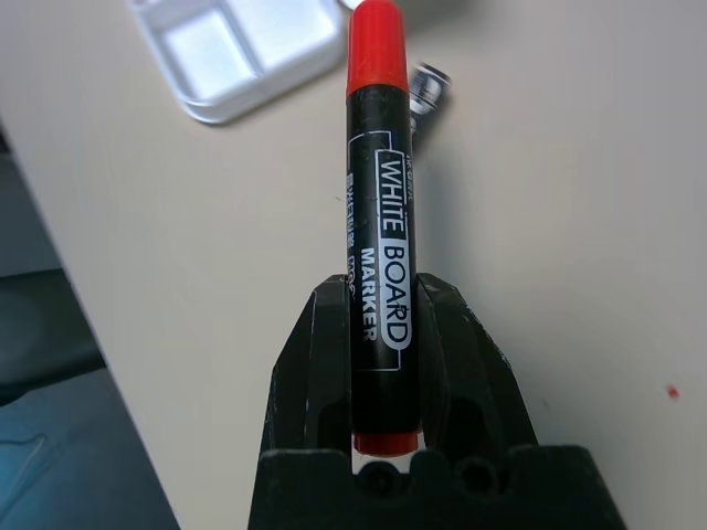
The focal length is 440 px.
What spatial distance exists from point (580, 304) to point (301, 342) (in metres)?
0.143

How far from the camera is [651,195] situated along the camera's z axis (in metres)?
0.191

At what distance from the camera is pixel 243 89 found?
0.668 feet

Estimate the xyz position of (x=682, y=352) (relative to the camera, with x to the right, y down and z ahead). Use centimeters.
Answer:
(13.9, 3.6, 18.0)

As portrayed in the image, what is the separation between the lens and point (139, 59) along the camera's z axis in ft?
0.706

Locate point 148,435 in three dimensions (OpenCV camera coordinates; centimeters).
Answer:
(-8.5, 7.3, 18.5)

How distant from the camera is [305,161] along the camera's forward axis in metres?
0.204

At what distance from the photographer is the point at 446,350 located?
8.7 cm

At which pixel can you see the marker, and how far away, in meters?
(380,210), 0.109 meters

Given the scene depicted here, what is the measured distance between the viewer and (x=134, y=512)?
36.43 inches

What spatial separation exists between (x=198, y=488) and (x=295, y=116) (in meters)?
0.171

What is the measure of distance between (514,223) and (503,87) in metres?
0.066

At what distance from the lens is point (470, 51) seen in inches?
8.26

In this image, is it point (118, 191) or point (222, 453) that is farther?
point (118, 191)

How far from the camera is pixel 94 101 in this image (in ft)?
0.696

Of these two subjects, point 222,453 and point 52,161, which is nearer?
point 222,453

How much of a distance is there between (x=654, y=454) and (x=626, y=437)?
0.012 meters

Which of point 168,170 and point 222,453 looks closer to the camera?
point 222,453
